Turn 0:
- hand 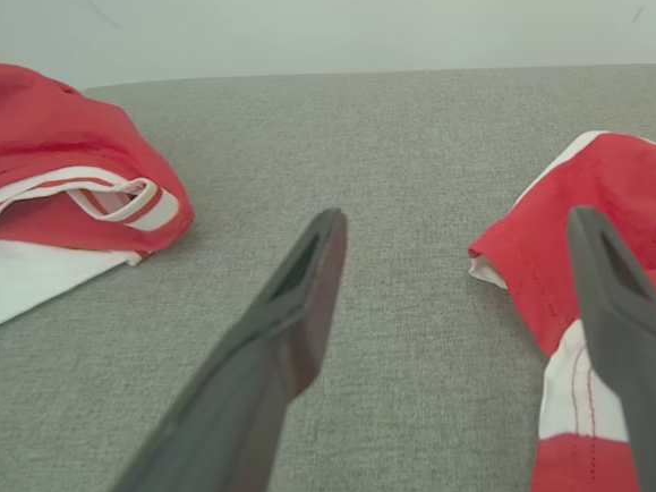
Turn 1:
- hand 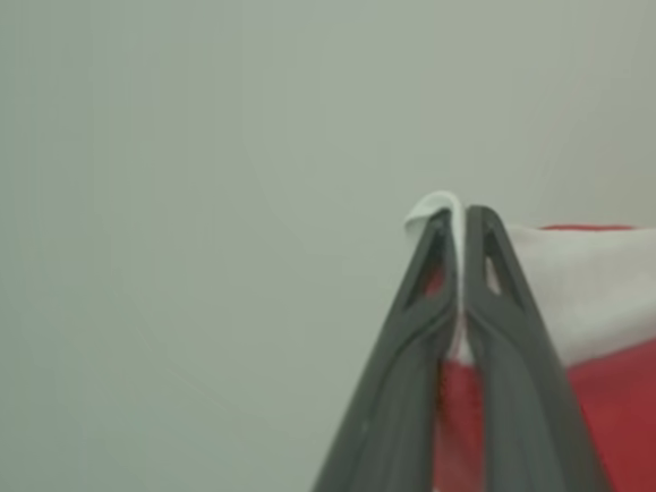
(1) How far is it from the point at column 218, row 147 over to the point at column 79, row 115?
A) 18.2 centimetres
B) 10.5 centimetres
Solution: B
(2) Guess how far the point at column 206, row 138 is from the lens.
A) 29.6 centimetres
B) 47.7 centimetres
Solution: B
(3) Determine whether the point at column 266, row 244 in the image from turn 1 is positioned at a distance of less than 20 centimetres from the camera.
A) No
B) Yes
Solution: A
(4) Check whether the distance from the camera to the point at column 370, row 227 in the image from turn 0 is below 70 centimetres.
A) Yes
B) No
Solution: A
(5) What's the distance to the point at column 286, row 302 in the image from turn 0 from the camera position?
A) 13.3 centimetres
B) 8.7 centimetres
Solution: B
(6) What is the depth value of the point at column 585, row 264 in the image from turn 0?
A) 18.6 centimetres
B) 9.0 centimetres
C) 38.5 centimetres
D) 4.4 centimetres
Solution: B
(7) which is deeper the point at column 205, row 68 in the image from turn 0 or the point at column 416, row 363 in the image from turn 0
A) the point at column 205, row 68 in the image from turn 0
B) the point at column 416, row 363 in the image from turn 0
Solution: A
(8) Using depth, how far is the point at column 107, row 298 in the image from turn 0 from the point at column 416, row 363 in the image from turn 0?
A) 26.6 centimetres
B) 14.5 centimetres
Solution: B
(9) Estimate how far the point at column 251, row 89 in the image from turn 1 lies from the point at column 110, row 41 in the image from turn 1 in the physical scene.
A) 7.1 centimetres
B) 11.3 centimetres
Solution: B
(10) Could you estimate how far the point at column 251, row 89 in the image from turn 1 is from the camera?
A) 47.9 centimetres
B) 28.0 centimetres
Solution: A
